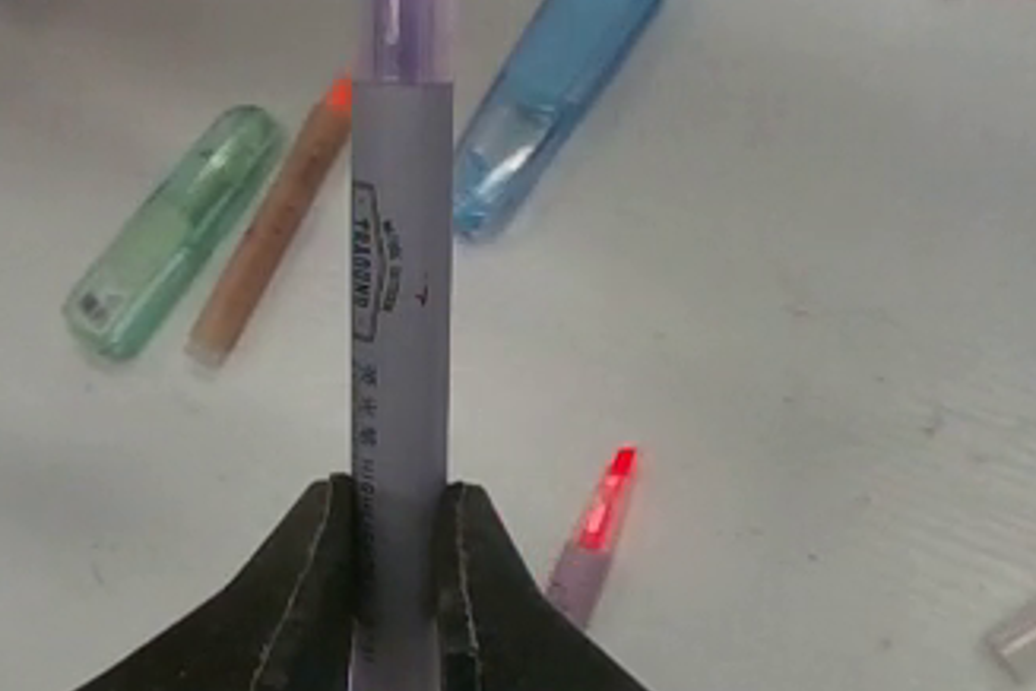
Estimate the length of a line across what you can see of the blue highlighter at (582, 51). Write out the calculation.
Real span ≈ 2.6 cm
Edges: (533, 18), (612, 71)
Span in pixels = sqrt((612 - 533)^2 + (71 - 18)^2) = 95 px
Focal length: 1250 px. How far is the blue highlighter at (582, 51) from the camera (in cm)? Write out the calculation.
Depth = focal length * real span / span in pixels = 1250 * 2.6 / 95 = 34.2 cm
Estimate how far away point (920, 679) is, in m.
0.26
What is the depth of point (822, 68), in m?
0.30
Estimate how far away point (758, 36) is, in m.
0.31
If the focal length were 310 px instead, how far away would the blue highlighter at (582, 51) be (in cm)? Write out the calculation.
Depth = focal length * real span / span in pixels = 310 * 2.6 / 95 = 8.5 cm
